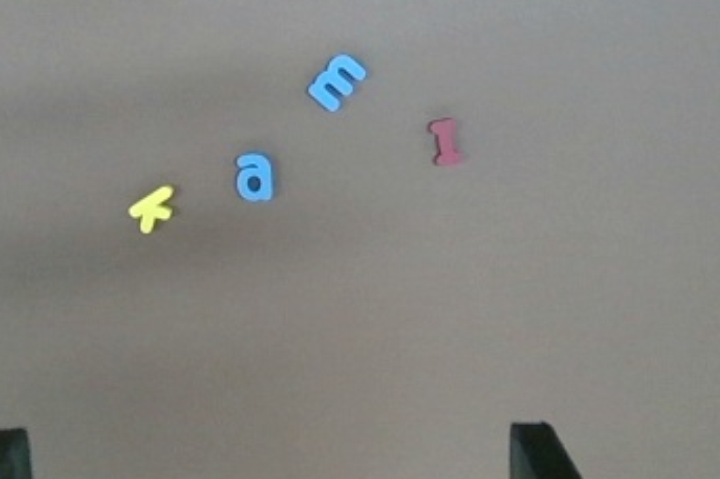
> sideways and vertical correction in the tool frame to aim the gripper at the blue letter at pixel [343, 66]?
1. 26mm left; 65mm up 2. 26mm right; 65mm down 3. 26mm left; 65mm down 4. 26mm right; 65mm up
4. 26mm right; 65mm up
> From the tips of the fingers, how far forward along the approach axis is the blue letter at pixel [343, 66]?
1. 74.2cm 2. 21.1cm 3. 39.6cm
3. 39.6cm
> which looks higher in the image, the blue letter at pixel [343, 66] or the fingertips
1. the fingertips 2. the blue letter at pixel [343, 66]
2. the blue letter at pixel [343, 66]
